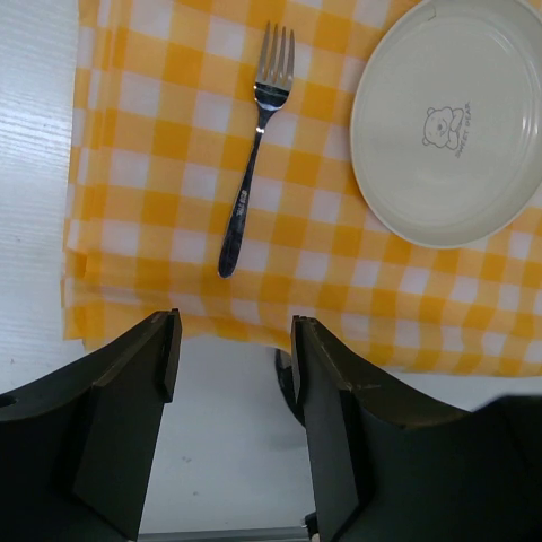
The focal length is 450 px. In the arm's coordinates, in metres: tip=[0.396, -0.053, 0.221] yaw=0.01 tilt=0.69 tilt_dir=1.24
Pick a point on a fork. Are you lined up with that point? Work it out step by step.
Fork: at (274, 78)
Where the gripper would land if it went straight down: (174, 236)
Offset right in the image ≈ 0.073 m
Offset up in the image ≈ 0.113 m
Image right, in the arm's axes = (cos(yaw), sin(yaw)) = (cos(0.01), sin(0.01)) = (1.000, 0.010)
Image up, in the arm's axes = (-sin(yaw), cos(yaw)) = (-0.010, 1.000)
Move = offset right · image right + offset up · image up = 0.073 · (1.000, 0.010) + 0.113 · (-0.010, 1.000) = (0.072, 0.114) m
New position = tip + move = (0.396, -0.053) + (0.072, 0.114) = (0.468, 0.061) m
Length of the move = √(0.072² + 0.114²) = 0.135 m
Lined up (within 0.02 m)? 0.135 ≥ 0.02, so no
